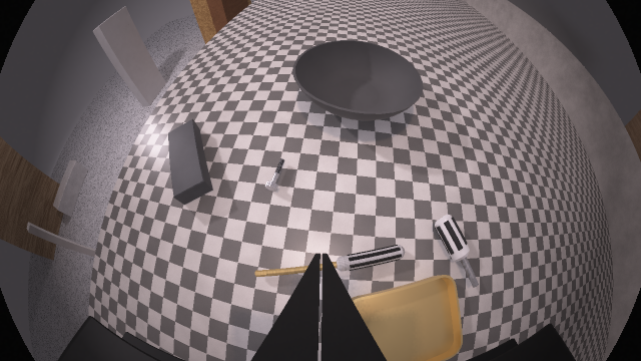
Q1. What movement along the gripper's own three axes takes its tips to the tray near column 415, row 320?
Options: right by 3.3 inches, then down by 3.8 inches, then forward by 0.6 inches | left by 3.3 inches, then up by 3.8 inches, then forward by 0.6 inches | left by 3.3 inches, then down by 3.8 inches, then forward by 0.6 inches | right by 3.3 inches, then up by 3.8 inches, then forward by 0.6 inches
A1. right by 3.3 inches, then down by 3.8 inches, then forward by 0.6 inches

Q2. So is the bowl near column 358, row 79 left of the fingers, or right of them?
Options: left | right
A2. right

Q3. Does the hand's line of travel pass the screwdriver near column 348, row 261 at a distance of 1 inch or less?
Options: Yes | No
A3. No

